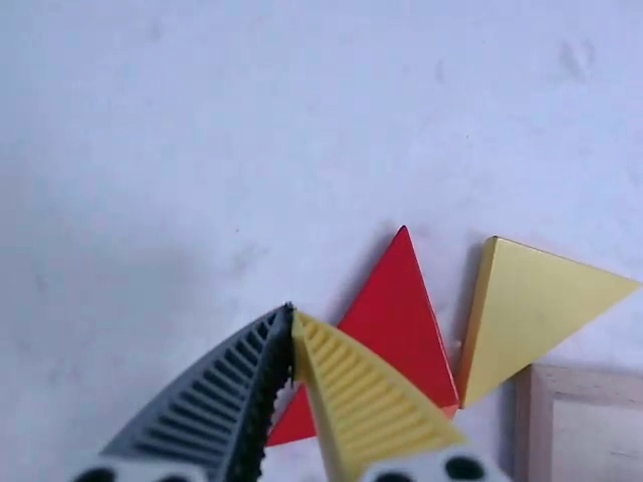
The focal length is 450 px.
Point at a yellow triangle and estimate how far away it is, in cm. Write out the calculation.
Pixel: (534, 296)
Edges: (483, 250), (552, 346)
Apparent size = sqrt((552 - 483)**2 + (346 - 250)**2) = 118 px
Physical size ~ 4.4 cm
Depth = focal length * physical size / apparent size = 450 * 4.4 / 118 = 16.8 cm
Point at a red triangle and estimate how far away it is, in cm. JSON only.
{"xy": [389, 318], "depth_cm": 16.3}
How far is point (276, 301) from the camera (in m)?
0.166
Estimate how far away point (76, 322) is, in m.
0.154
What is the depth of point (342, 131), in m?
0.183
